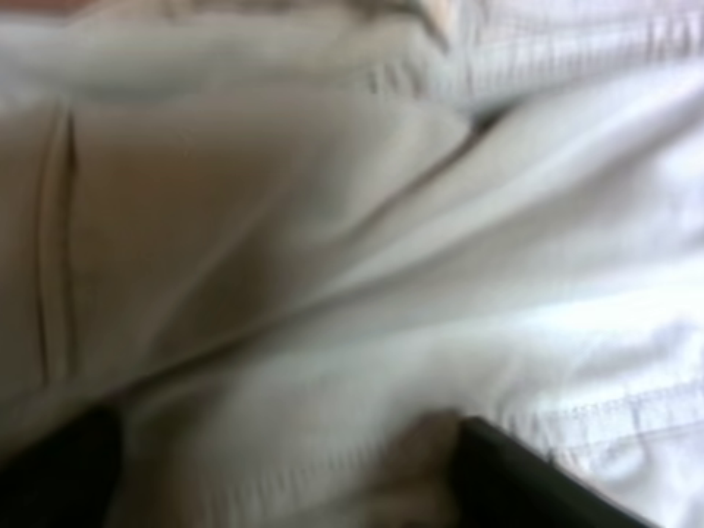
(1) Horizontal and vertical move so the jaws point at the cloth at (317, 239)? I need it in mm. Roughly is fine. Return JSON. Count right and down as positive.
Solution: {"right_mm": 7, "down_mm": -30}
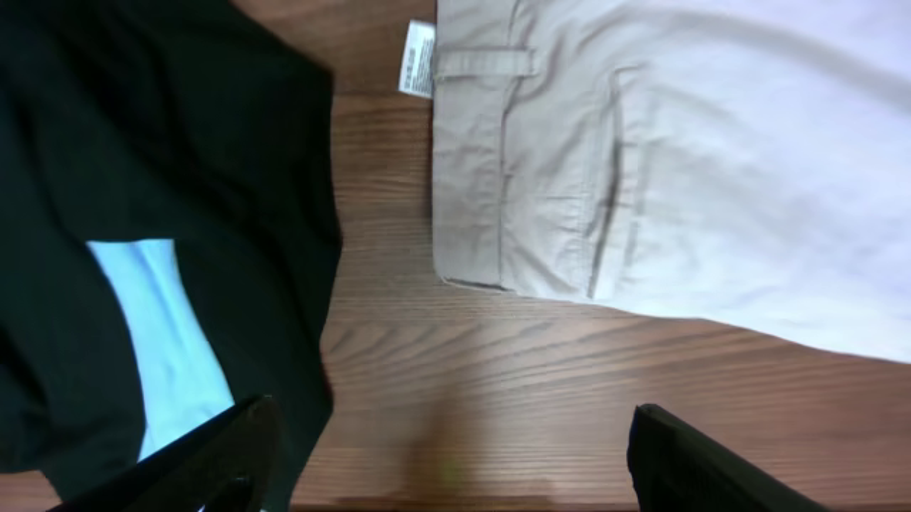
(2) Horizontal and vertical move so the jaws point at the black cloth at (165, 107)? I need it in mm. Roughly is fine. Return JSON. Positive means right and down.
Solution: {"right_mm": -161, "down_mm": -35}
